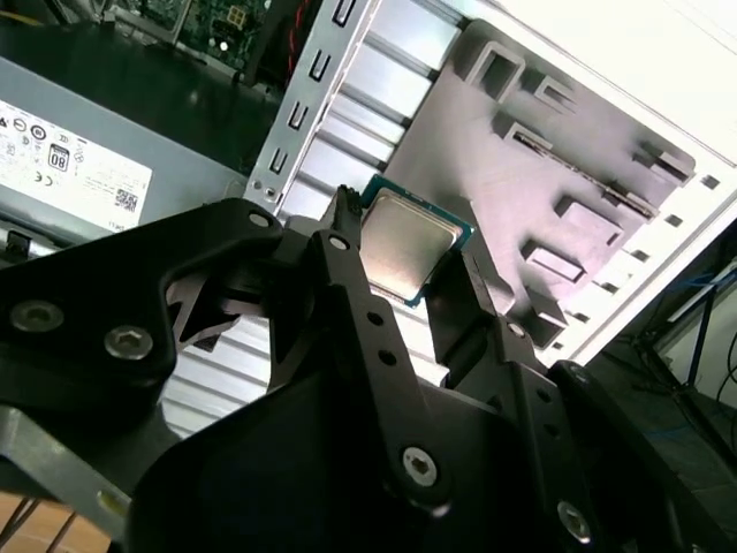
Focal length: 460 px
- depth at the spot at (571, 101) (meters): 0.33
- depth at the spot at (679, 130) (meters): 0.35
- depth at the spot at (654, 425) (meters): 1.73
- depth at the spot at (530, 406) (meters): 0.09
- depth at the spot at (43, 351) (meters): 0.06
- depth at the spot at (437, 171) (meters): 0.37
